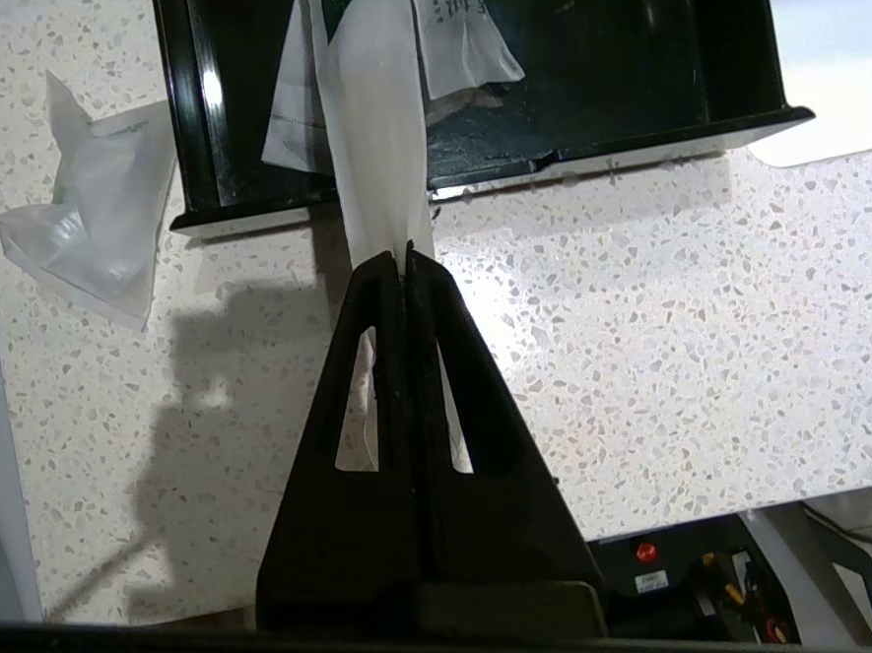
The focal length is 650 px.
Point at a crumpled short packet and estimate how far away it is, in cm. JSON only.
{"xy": [95, 215], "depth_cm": 23.6}
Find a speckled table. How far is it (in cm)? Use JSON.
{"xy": [651, 318], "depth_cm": 25.5}
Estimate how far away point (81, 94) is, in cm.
26.7
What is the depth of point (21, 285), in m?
0.265
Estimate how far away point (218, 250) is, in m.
0.262
